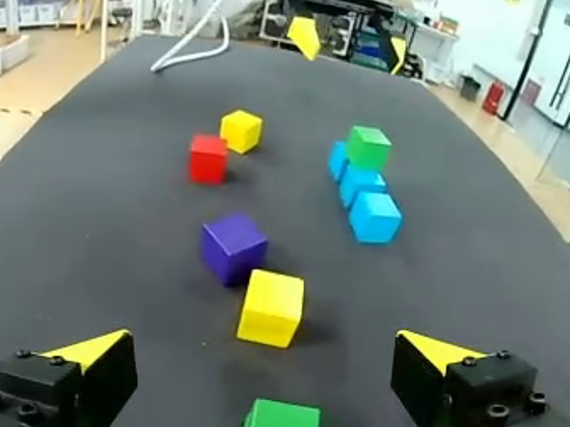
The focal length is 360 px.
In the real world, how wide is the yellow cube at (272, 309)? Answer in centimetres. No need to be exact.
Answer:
My estimate is 3 cm.
